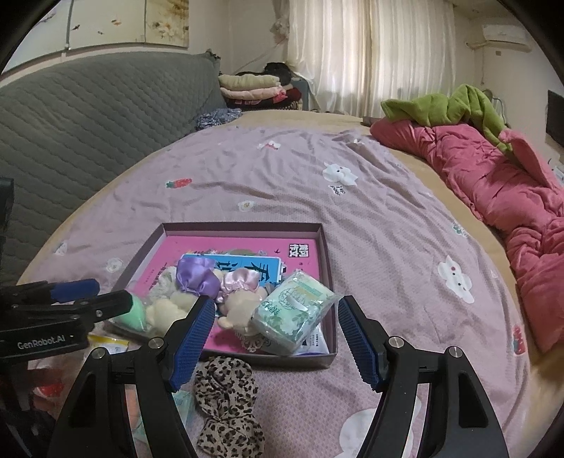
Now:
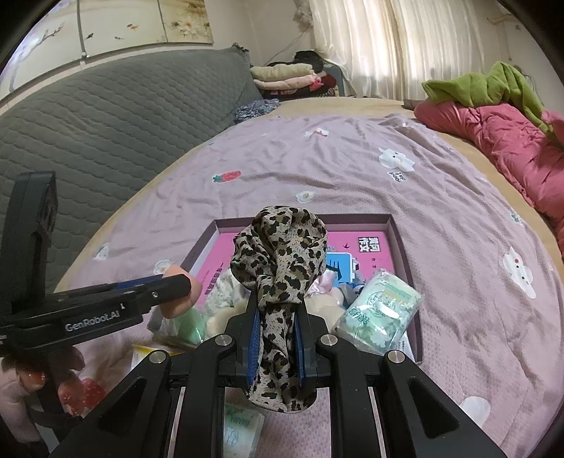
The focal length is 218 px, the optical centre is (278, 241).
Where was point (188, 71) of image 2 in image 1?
[158, 74]
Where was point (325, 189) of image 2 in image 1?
[266, 199]
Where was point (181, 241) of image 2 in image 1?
[131, 241]
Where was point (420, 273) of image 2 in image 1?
[345, 278]
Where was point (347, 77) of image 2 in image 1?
[313, 91]
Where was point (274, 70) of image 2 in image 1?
[241, 79]
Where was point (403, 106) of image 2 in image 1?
[361, 122]
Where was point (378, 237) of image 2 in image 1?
[308, 244]
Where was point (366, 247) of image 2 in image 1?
[295, 253]
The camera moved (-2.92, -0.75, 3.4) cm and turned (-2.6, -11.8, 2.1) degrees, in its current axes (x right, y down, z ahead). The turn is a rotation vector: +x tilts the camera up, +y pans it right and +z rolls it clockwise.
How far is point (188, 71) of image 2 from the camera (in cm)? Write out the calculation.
Match in image 1: (158, 74)
Lens distortion: too large to triangulate
Estimated depth ≈ 79.3 cm
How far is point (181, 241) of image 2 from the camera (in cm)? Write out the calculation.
Match in image 1: (131, 241)
Lens distortion: too large to triangulate
Estimated depth ≈ 38.4 cm
